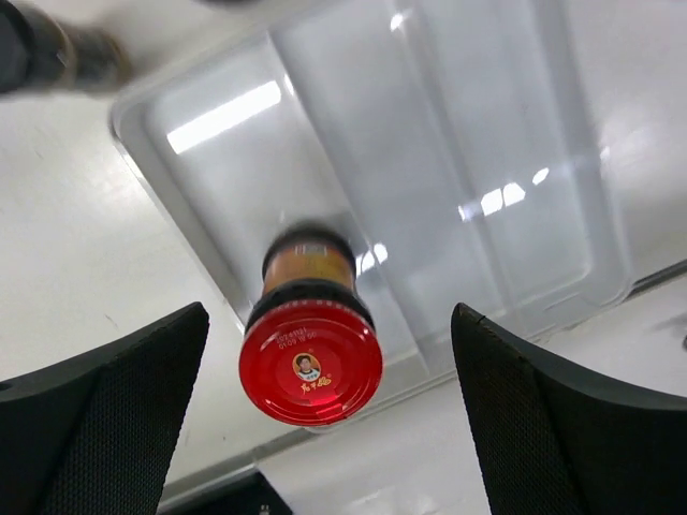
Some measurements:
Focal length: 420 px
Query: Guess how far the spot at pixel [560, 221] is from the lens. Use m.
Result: 0.322 metres
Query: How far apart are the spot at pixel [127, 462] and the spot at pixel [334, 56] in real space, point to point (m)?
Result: 0.251 metres
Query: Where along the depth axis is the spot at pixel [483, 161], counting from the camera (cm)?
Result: 30.0 centimetres
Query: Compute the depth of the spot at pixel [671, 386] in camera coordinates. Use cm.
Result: 39.2 centimetres
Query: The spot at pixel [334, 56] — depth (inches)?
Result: 10.5 inches
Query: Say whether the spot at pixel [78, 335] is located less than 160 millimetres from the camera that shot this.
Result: No
